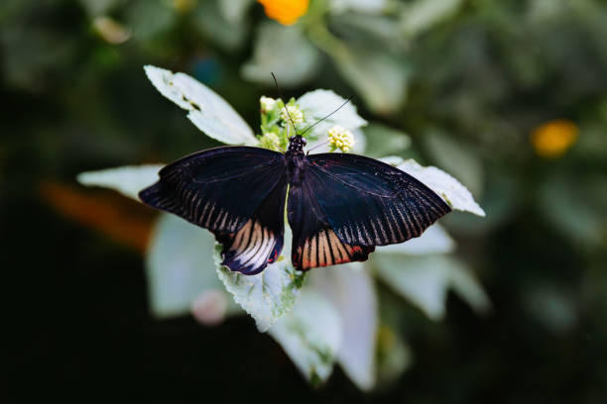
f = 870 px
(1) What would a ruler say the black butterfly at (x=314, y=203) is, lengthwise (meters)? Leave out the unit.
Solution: 0.105
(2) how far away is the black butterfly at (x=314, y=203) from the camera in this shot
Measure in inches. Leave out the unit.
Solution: 11.7
